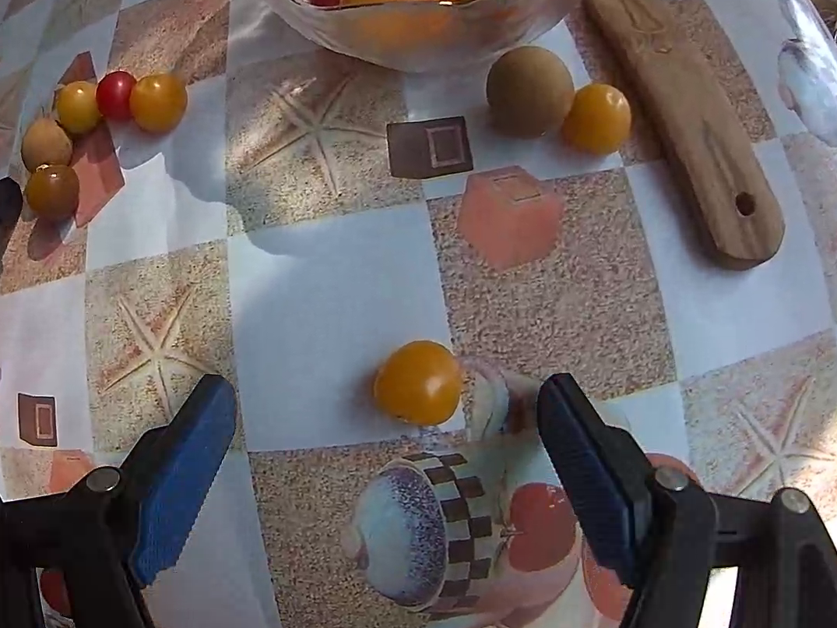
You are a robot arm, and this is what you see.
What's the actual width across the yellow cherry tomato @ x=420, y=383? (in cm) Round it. 2
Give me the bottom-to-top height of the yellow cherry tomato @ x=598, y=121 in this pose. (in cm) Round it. 2
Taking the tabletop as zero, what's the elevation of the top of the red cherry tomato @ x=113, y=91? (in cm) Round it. 2
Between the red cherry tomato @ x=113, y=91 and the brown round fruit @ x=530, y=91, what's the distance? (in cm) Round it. 15
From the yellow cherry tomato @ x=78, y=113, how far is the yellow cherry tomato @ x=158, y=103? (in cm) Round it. 4
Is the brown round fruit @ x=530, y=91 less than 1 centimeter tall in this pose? No
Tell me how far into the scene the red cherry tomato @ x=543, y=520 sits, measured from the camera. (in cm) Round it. 11
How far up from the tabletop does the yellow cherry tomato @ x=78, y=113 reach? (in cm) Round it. 2
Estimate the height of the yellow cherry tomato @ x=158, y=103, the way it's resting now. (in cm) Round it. 2
